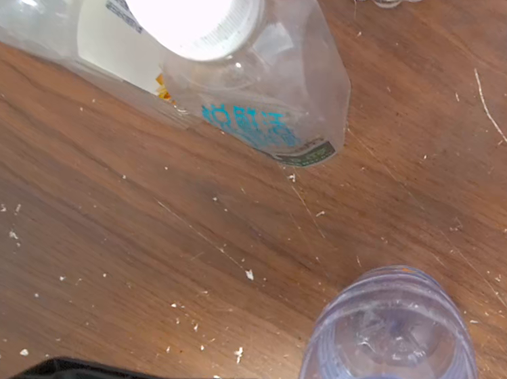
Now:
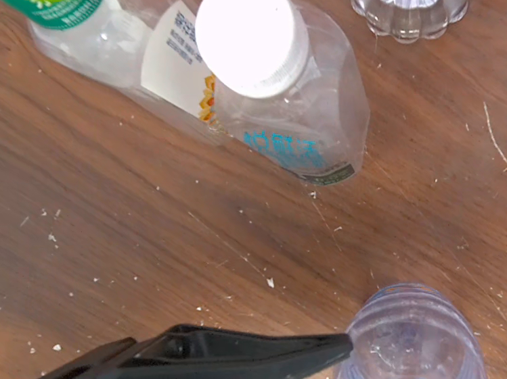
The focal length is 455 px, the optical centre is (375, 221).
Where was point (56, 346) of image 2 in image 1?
[23, 351]
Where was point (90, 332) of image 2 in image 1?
[58, 335]
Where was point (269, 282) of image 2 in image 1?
[248, 273]
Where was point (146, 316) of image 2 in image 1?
[118, 315]
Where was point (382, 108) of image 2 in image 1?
[364, 80]
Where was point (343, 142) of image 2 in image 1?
[314, 114]
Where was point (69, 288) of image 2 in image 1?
[34, 288]
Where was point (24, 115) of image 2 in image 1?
out of view
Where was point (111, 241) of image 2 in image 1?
[77, 236]
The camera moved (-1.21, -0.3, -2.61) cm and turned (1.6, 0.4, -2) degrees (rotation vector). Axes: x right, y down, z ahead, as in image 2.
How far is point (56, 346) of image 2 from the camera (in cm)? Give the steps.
Same point in image 1: (23, 351)
Lens distortion: small, but non-square pixels can throw off triangulation
Depth by eye ≈ 32.9 cm
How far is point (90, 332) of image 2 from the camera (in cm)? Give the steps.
Same point in image 1: (58, 335)
Lens distortion: small, but non-square pixels can throw off triangulation
Depth by eye ≈ 32.9 cm
